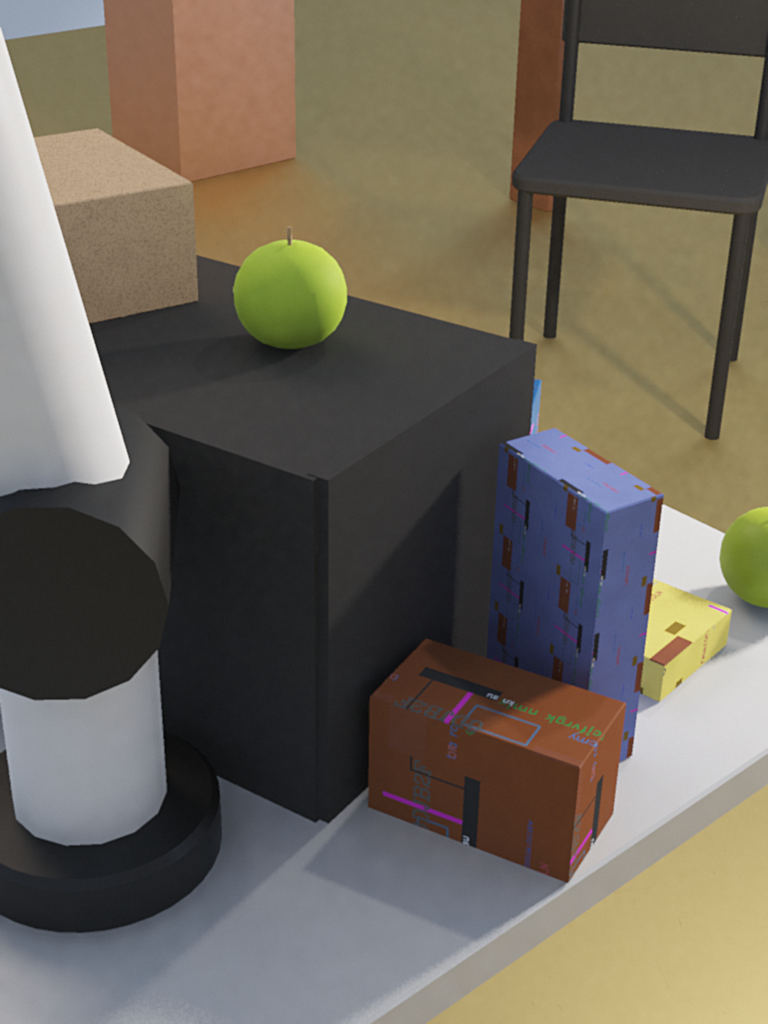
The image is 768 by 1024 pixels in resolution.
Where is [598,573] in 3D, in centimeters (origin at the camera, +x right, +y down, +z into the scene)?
(11.2, 3.2, 79.2)

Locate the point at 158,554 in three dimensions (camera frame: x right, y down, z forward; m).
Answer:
(-0.099, 0.019, 0.669)

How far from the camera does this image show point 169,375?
82.2 cm

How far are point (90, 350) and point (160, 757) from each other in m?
0.223

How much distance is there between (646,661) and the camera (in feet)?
3.008

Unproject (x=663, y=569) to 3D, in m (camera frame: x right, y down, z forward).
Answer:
(0.194, 0.040, 1.058)

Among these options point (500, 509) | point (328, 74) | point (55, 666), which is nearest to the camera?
point (55, 666)

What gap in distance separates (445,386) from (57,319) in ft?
0.806

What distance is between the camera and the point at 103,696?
0.715 meters

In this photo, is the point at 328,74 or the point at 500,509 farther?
the point at 328,74

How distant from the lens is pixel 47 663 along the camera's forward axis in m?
0.679

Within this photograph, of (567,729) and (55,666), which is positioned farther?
(567,729)

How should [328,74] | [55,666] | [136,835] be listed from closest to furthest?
[55,666] < [136,835] < [328,74]

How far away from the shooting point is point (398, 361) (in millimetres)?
843

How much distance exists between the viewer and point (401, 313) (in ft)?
2.969

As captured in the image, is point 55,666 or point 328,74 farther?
point 328,74

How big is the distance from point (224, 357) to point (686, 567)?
15.35 inches

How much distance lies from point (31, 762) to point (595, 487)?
1.039 ft

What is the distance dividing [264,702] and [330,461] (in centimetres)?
14.8

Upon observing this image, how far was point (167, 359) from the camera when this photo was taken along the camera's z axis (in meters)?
0.840

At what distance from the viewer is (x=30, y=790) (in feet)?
2.438

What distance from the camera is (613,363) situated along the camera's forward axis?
10.246ft

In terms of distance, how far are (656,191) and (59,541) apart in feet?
7.054
